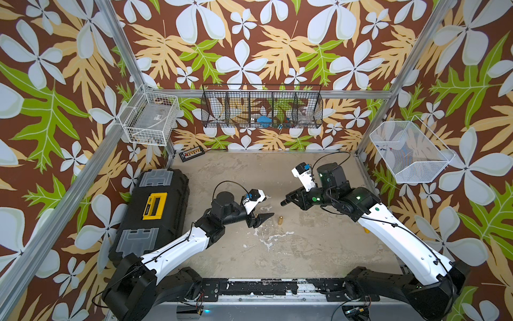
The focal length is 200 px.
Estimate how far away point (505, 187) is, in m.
0.514
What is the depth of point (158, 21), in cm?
73.5
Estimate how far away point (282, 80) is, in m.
0.910
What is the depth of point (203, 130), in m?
1.155
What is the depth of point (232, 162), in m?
1.175
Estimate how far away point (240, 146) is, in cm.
124.8
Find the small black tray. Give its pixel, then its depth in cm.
(190, 153), 119.2 cm
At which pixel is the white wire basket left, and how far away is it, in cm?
(150, 120), 86.9 cm
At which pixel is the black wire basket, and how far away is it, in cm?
(238, 106), 99.5 cm
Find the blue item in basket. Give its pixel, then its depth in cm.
(265, 121), 95.6 cm
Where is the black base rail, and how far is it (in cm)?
(334, 289), 75.8 cm
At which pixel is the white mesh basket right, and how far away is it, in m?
(414, 154), 0.825 m
